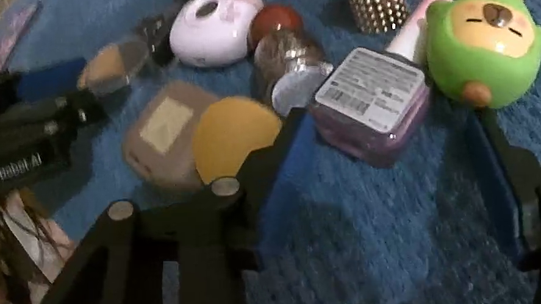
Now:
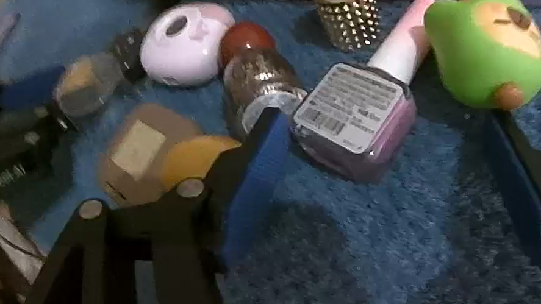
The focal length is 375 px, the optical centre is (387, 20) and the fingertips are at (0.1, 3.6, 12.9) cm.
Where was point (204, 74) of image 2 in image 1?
[233, 54]
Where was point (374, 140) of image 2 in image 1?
[399, 120]
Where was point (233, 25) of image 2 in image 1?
[263, 7]
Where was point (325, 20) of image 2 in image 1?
[354, 3]
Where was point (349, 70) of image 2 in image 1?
[370, 54]
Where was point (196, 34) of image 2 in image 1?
[226, 16]
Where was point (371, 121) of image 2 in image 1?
[395, 102]
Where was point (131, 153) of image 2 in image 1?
[158, 128]
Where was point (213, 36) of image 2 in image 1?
[243, 17]
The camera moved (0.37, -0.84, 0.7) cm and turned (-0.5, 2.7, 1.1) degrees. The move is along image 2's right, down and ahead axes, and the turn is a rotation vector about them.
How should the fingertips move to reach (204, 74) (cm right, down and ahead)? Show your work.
Same point in image 1: (233, 54)
Lens distortion: too large to triangulate
Depth by eye ≈ 15.5 cm
Right of the camera ≈ -8.3 cm
Down from the camera ≈ 2.4 cm
From the fingertips = (right, down, depth) - fingertips = (-8.3, 2.4, 15.5) - (0.1, 3.6, 12.9) = (-8.4, -1.2, 2.6) cm
Between the fingers? no
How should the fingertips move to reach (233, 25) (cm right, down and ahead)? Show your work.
Same point in image 1: (263, 7)
Lens distortion: small
With the camera's turn undone = (263, 7) rotated by (0.5, -2.7, -1.1) degrees = (243, 6)
Parallax in y = 6 - 25 = -19 px
Pixels from centre = 6 - 20 = -14 px
Depth = (focal length * move down - pixels from centre * move ahead) / parallax = (375 * (-0.84) - (-14) * 0.7) / (-19) = (-315 - (-9.8)) / (-19) = -305.2 / (-19) = 16.1 cm
Right of the camera ≈ -7.0 cm
Down from the camera ≈ 0.2 cm
From the fingertips = (right, down, depth) - fingertips = (-7.0, 0.2, 16.1) - (0.1, 3.6, 12.9) = (-7.1, -3.4, 3.2) cm
Between the fingers? no
